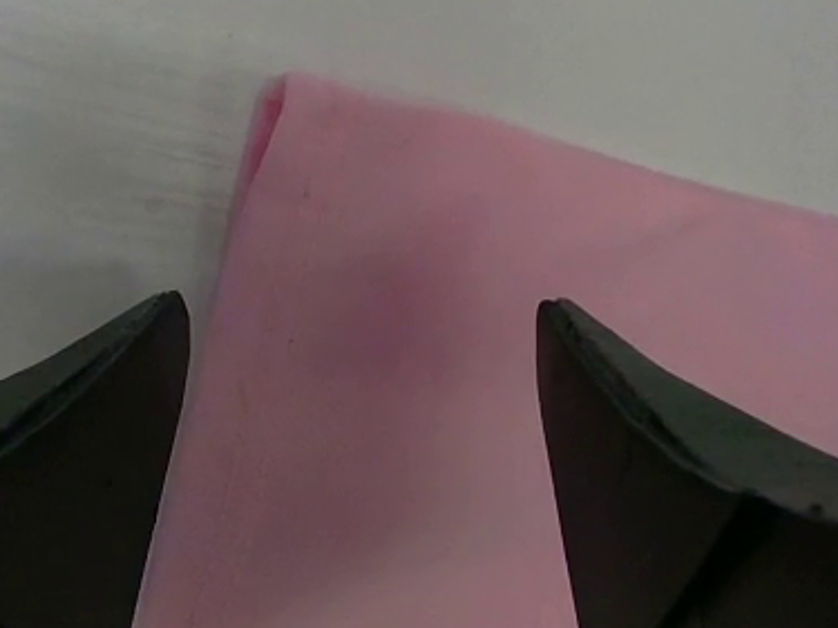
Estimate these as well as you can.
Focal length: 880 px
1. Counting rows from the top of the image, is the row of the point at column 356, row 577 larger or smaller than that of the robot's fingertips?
larger
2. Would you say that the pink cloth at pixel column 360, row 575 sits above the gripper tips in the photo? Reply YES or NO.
NO
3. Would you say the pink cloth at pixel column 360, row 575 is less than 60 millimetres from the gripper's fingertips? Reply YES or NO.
NO
